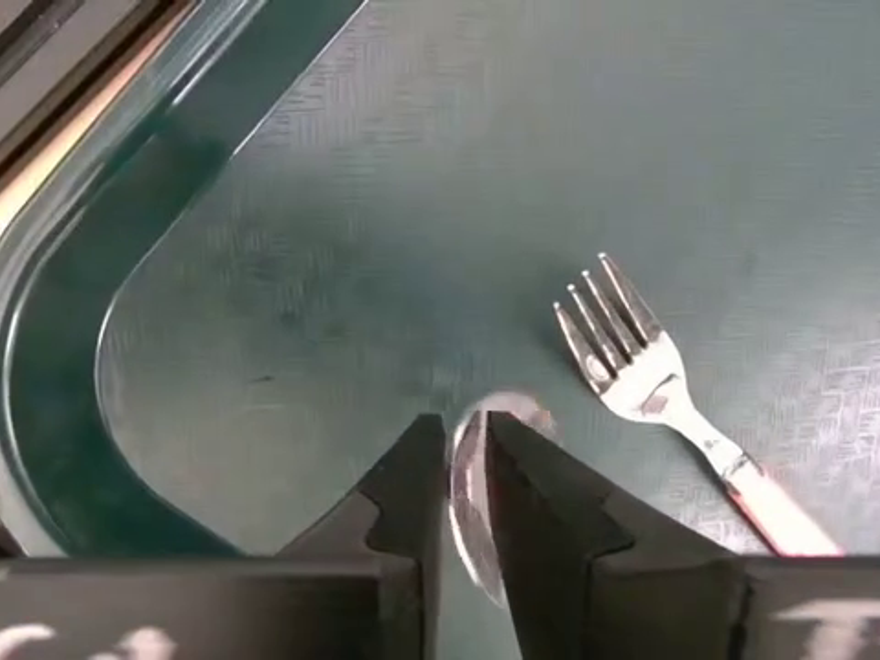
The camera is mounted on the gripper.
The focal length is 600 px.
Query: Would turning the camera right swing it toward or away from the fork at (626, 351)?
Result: toward
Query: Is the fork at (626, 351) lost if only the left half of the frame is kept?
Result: yes
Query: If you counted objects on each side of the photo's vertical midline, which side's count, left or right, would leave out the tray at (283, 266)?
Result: right
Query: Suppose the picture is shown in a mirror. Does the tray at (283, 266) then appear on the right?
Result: yes
